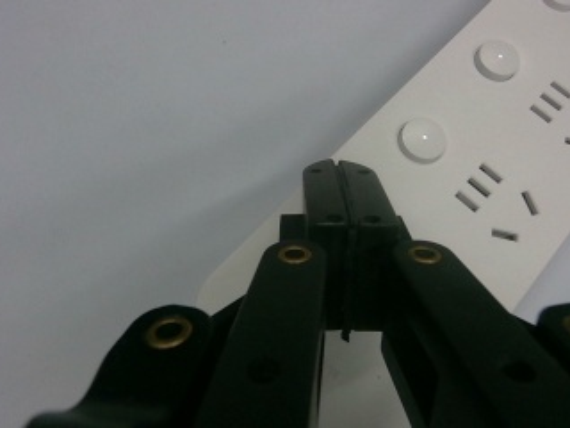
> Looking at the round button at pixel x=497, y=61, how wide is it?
1.5 centimetres
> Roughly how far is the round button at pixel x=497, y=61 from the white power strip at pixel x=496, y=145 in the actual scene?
3.1 centimetres
